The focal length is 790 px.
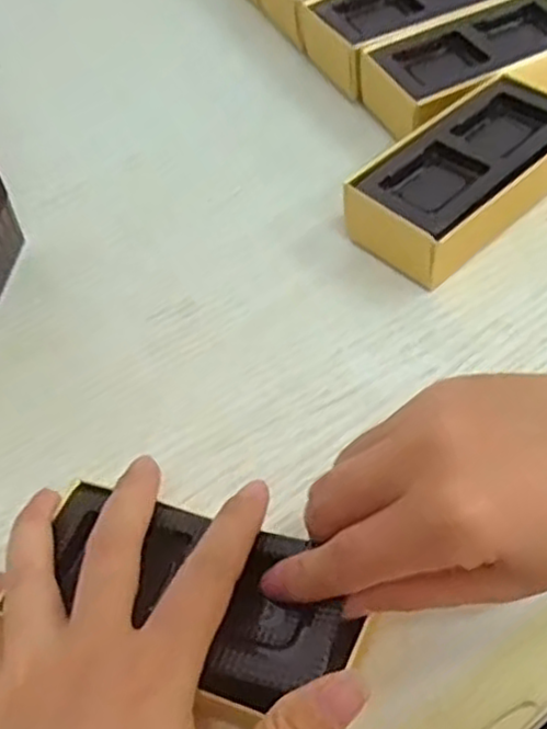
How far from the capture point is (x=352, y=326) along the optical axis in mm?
360

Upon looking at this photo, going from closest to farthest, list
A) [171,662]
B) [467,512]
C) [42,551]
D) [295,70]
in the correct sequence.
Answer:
1. [467,512]
2. [171,662]
3. [42,551]
4. [295,70]

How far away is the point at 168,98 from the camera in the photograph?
19.33 inches

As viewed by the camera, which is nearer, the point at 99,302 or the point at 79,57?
the point at 99,302

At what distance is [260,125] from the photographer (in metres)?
0.464

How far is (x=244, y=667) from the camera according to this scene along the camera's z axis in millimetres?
222

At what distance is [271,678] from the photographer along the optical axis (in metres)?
0.218

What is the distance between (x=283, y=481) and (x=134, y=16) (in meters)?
0.366

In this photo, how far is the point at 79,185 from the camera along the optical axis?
17.52 inches

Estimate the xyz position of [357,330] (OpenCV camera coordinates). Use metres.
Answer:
(0.038, -0.014, 0.358)

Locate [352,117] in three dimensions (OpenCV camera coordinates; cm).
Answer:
(4.5, -13.3, 45.4)

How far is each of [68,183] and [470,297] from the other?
0.224 metres

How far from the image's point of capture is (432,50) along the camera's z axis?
1.435 ft

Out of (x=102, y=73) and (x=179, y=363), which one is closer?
(x=179, y=363)

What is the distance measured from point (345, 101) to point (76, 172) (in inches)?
5.97

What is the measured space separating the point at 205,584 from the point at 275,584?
0.022 m

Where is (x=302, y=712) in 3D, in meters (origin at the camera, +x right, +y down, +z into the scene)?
(0.007, 0.095, 0.206)

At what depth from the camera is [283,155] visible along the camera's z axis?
0.446 meters

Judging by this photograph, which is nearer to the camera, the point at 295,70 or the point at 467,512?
the point at 467,512

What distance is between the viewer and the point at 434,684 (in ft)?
0.828

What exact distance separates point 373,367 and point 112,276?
14.0cm

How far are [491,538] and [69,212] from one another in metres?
0.310

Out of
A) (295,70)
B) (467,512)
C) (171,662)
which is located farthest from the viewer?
(295,70)
